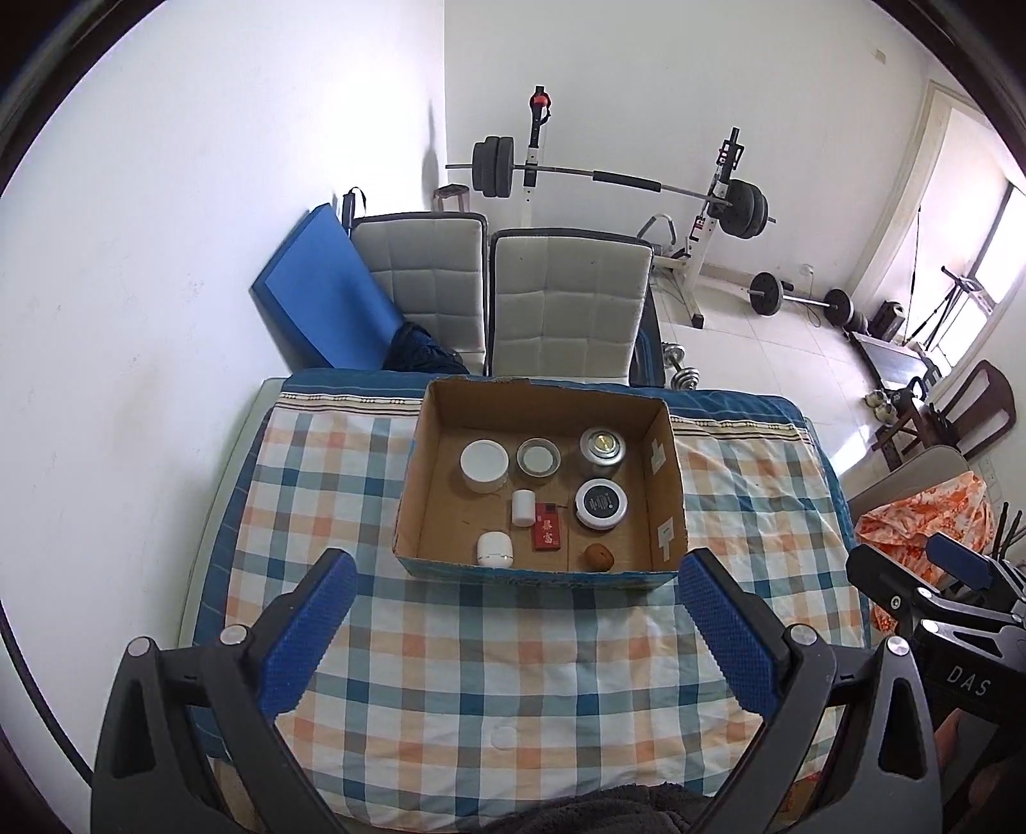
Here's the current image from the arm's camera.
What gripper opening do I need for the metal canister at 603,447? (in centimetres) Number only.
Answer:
7
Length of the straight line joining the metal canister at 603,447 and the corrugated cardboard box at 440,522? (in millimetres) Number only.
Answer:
250
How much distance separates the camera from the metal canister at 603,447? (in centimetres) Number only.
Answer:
54
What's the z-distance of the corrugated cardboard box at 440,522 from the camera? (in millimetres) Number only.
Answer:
526
